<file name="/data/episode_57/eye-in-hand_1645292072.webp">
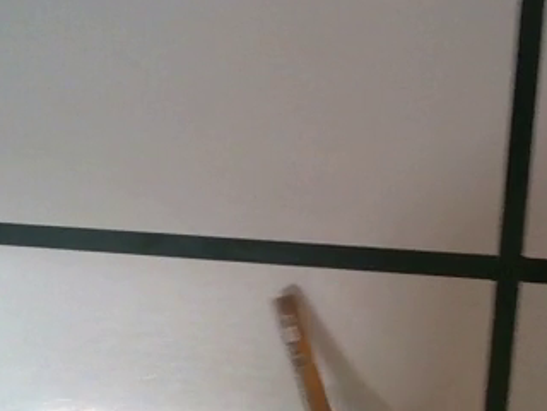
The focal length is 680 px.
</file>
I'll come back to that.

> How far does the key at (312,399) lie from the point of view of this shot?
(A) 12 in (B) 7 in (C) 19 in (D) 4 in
(D) 4 in
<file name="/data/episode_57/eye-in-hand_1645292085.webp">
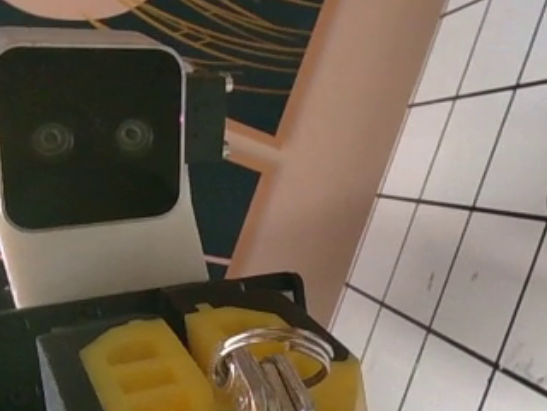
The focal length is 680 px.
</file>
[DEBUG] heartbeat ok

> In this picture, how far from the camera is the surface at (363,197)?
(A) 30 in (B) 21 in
(A) 30 in
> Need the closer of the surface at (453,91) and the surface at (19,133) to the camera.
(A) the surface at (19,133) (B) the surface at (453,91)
(A) the surface at (19,133)
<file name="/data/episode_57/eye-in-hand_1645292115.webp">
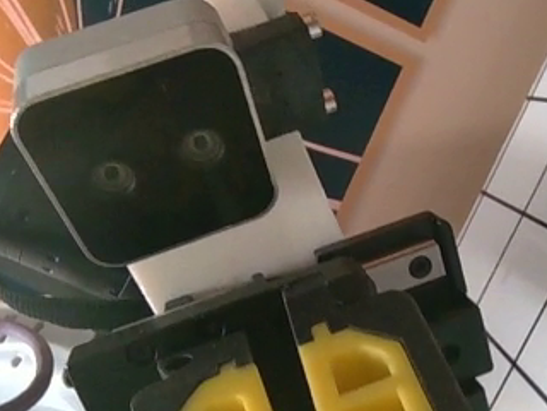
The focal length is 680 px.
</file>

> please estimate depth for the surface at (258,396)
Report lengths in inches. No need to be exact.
5 in
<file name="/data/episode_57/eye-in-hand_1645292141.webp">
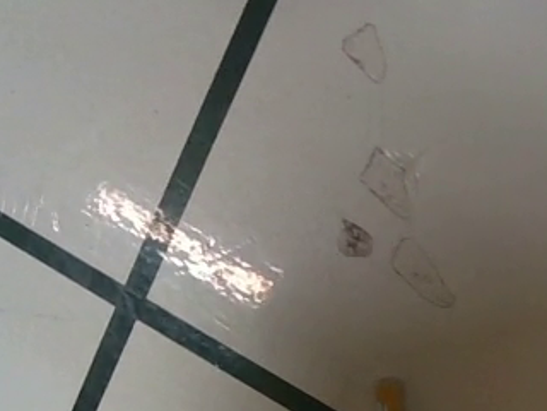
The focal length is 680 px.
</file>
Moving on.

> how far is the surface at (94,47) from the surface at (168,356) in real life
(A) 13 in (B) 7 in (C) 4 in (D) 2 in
(D) 2 in
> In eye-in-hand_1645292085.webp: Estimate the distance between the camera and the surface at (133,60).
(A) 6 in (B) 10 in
(A) 6 in
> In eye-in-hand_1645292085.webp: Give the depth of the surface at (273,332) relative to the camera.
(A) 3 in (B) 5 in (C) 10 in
(B) 5 in
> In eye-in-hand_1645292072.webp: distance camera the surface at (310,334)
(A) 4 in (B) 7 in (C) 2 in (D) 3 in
(A) 4 in
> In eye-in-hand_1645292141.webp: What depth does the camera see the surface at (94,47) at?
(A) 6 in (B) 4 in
(B) 4 in
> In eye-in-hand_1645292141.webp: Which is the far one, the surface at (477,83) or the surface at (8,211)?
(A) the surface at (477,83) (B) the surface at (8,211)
(B) the surface at (8,211)
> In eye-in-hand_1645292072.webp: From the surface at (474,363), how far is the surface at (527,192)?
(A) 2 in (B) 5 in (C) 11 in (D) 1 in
(D) 1 in
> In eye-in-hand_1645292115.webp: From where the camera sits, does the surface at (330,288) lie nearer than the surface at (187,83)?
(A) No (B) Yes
(A) No
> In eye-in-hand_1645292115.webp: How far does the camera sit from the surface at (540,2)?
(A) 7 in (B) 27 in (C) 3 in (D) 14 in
(B) 27 in
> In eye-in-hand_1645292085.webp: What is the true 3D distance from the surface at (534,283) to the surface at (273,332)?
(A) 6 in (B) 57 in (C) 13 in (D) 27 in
(C) 13 in
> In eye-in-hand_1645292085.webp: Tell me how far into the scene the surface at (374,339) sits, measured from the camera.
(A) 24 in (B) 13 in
(A) 24 in
